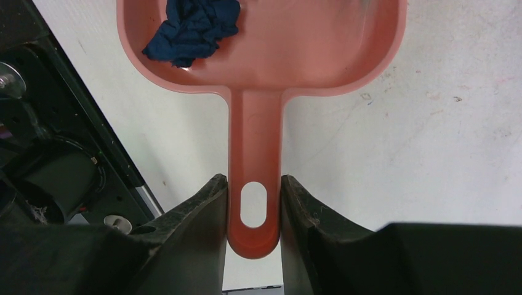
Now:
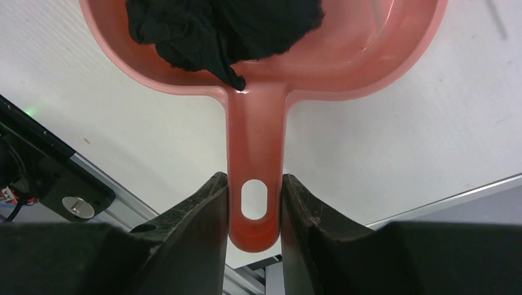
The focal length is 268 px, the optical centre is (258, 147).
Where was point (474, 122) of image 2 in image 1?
hidden
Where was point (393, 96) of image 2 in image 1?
[377, 220]
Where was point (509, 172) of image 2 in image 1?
hidden
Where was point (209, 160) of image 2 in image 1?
[251, 220]
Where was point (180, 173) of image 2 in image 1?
hidden
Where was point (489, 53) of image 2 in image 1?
[425, 216]
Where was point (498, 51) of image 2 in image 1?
[429, 216]
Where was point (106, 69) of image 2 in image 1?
[219, 152]
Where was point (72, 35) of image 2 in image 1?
[211, 128]
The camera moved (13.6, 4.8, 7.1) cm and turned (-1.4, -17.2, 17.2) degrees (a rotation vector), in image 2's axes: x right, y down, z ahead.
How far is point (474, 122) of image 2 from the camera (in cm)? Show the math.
Same point in image 1: hidden, so can't triangulate
Depth ≈ 15.6 cm
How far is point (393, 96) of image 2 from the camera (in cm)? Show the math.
Same point in image 1: (377, 220)
Lens distortion: small
Corrected for the turn = (377, 220) rotated by (1.4, 17.2, -17.2) degrees = (511, 168)
Parallax in x = 511 - 393 = 118 px
Pixels from centre = 511 - 258 = 253 px
Depth = (focal length × move right - pixels from centre × move ahead) / parallax = (268 × 13.6 - 253 × 7.1) / 118 = (3644.8 - 1796.3) / 118 = 1848.5 / 118 = 15.7 cm
